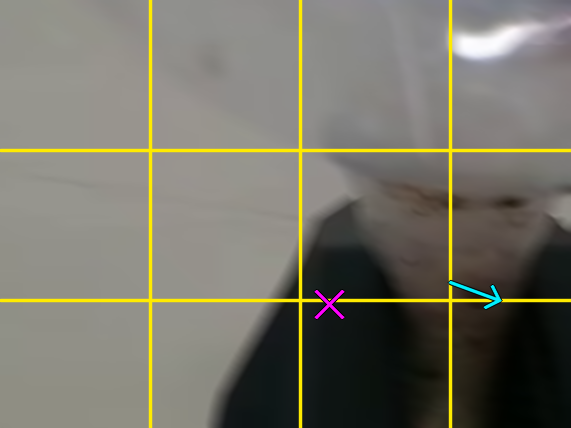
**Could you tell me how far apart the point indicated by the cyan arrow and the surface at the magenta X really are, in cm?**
about 1.5 centimetres

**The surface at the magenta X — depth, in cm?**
about 6.8 centimetres

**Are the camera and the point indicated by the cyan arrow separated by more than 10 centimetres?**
nope

